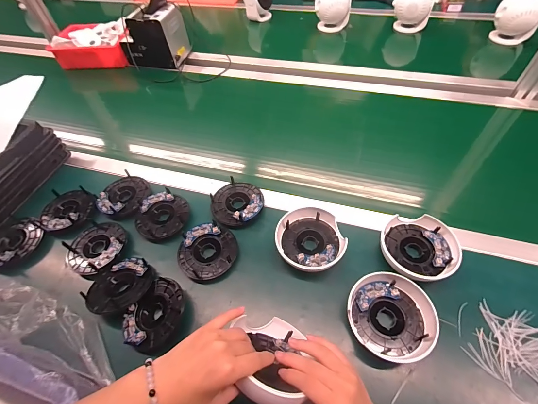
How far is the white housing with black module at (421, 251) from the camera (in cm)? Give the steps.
Opposite edges: (380, 246), (461, 247)
Physical size ~ 13.3 cm
Size in pixels = sqrt((461 - 380)**2 + (247 - 246)**2) = 81 px
Focal length ~ 280 px
Depth = focal length * physical size / size in pixels = 280 * 13.3 / 81 = 46.0 cm
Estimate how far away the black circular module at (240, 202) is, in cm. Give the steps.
Opposite edges: (210, 202), (264, 202)
Physical size ~ 10.5 cm
Size in pixels = 264 - 210 = 54 px
Depth = focal length * physical size / size in pixels = 280 * 10.5 / 54 = 54.4 cm
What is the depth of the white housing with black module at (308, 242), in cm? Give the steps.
Opposite edges: (274, 240), (348, 240)
Physical size ~ 12.7 cm
Size in pixels = 348 - 274 = 74 px
Depth = focal length * physical size / size in pixels = 280 * 12.7 / 74 = 48.1 cm
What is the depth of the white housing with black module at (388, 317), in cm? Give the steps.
Opposite edges: (347, 316), (438, 316)
Physical size ~ 13.1 cm
Size in pixels = 438 - 347 = 91 px
Depth = focal length * physical size / size in pixels = 280 * 13.1 / 91 = 40.3 cm
